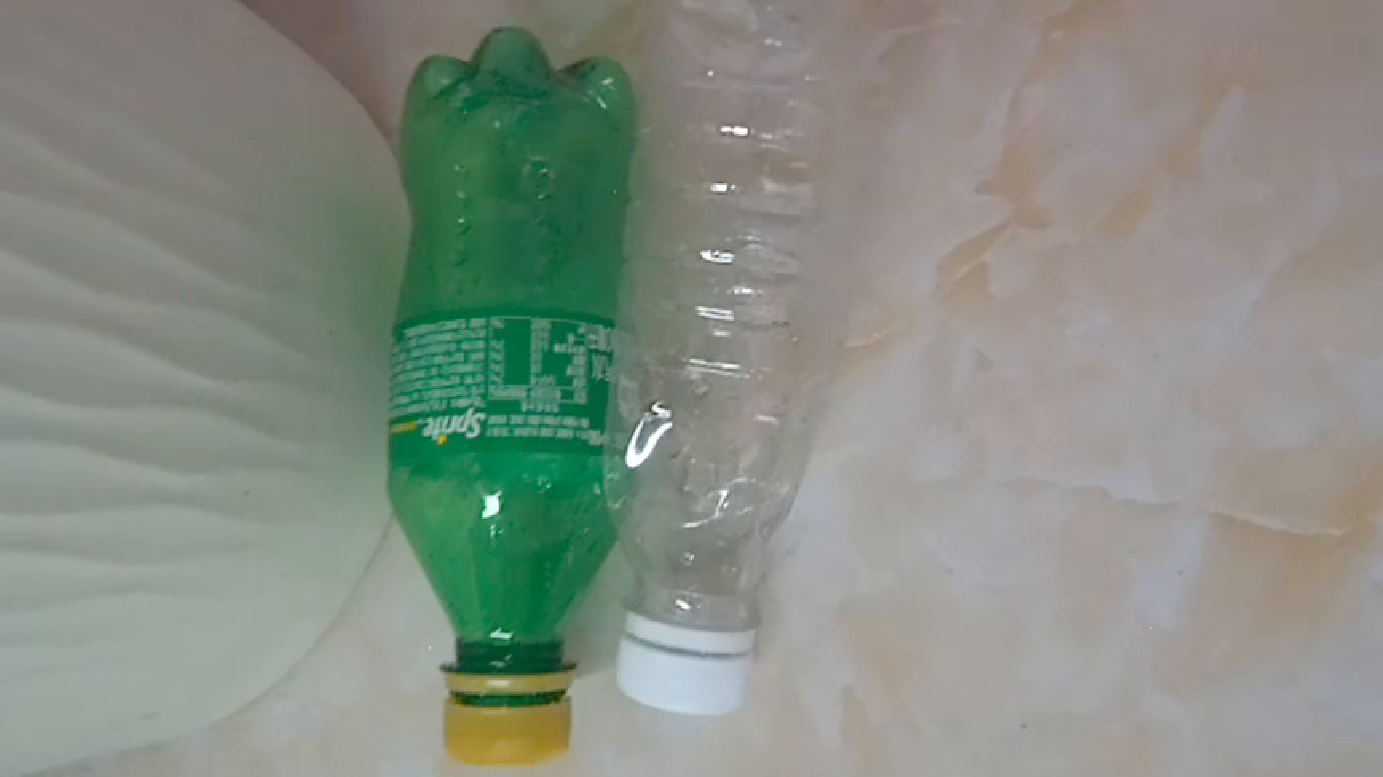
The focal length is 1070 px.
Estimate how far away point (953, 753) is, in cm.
24.8
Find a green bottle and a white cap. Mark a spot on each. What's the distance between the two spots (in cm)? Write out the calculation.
Green bottle: at (517, 134), depth ≈ 25.2 cm
White cap: at (677, 666), depth ≈ 24.1 cm
Offset across the image ≈ 12.0 cm
Depth offset = 25.2 - 24.1 = 1.1 cm
Straight-line distance = sqrt(offset across the image^2 + depth offset^2) = sqrt(12.0^2 + 1.1^2) = 12.1 cm
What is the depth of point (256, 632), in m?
0.28
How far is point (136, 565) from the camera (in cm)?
23.1
